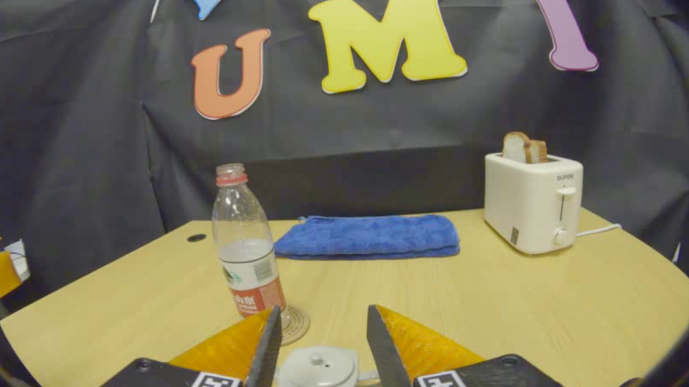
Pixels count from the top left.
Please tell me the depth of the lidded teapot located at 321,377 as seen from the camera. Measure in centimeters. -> 14.9
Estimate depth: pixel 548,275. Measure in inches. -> 12.3
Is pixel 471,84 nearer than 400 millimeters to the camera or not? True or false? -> false
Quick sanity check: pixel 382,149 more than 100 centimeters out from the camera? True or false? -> false
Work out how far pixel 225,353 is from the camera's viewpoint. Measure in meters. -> 0.087
